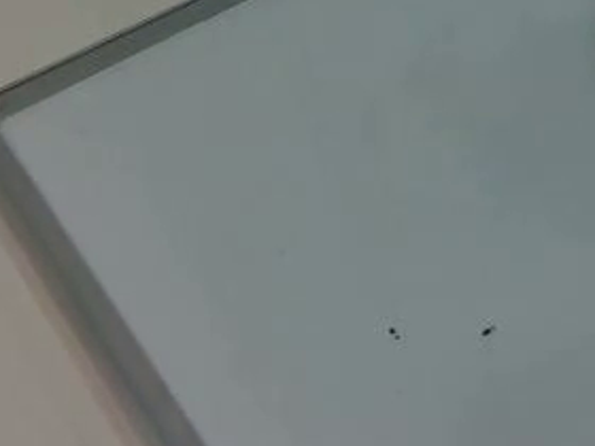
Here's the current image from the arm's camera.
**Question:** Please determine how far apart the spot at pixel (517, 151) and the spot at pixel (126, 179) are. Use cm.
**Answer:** around 15.7 centimeters

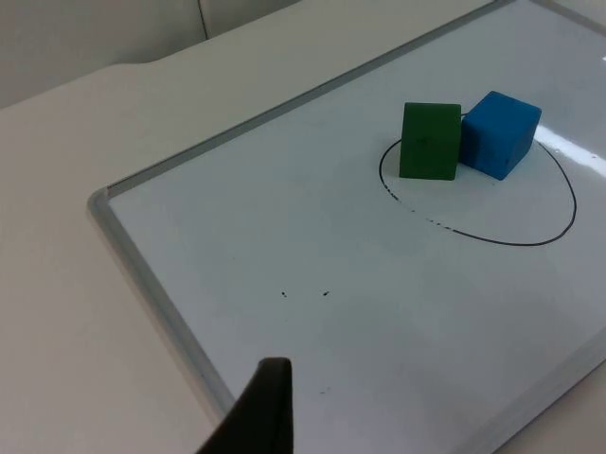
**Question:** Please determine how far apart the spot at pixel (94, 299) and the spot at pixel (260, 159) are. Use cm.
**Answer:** around 20.5 centimeters

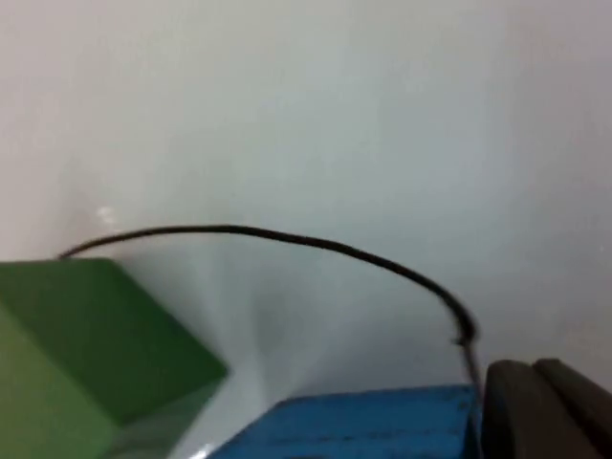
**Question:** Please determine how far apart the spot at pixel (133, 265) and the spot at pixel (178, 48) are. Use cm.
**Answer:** around 6.3 centimeters

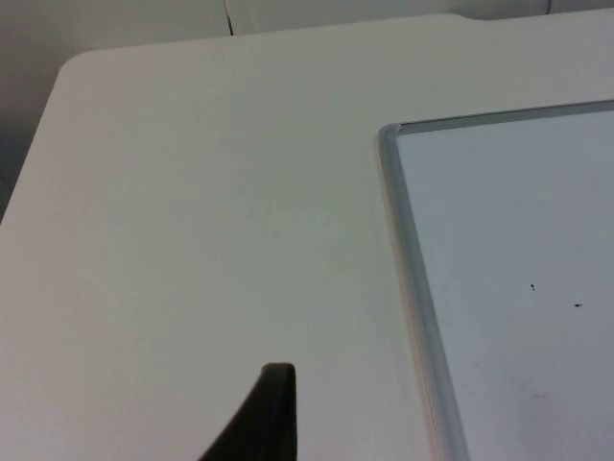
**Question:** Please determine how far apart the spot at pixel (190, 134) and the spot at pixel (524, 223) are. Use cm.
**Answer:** around 33.5 centimeters

